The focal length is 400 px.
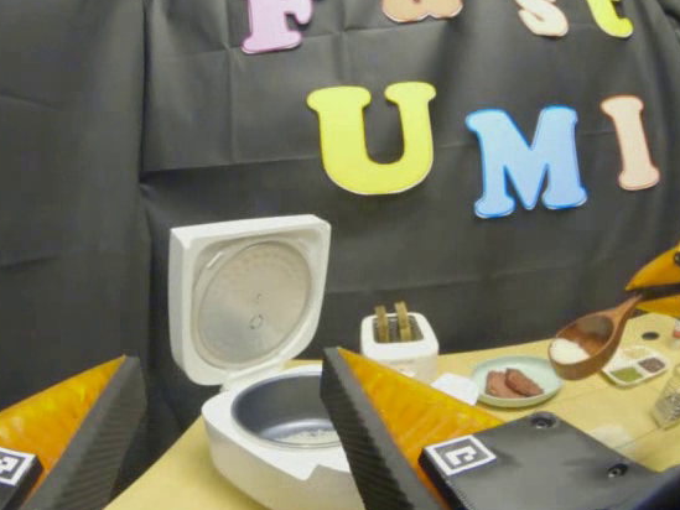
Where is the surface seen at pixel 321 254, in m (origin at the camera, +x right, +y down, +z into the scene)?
(-0.028, -0.001, 0.605)

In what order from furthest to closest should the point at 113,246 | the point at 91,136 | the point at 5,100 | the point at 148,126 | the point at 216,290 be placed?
the point at 148,126 → the point at 113,246 → the point at 91,136 → the point at 5,100 → the point at 216,290

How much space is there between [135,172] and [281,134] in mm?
475

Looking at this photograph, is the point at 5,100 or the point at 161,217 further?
the point at 161,217

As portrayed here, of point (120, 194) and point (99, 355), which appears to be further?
point (120, 194)

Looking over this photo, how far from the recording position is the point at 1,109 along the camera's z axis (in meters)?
0.543

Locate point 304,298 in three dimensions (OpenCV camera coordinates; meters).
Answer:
(-0.054, 0.079, 0.620)

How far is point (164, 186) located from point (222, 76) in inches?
16.77

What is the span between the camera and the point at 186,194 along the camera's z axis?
106.1 cm

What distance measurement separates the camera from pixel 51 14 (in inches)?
24.40

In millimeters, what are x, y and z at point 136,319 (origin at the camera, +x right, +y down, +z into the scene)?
(-581, 241, 1051)

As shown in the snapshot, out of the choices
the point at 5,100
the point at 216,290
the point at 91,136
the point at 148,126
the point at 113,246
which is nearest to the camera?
the point at 216,290

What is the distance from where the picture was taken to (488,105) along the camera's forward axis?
0.977 m

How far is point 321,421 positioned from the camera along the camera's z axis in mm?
629

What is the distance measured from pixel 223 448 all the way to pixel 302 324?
0.847ft

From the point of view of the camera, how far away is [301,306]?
621 millimetres

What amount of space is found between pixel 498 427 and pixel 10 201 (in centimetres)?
90.3

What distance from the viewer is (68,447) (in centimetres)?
7.6

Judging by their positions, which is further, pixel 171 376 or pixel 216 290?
pixel 171 376

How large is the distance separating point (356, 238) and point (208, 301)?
610 millimetres

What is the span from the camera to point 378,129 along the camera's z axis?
1004 mm

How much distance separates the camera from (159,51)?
105.2cm

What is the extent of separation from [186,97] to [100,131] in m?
0.303
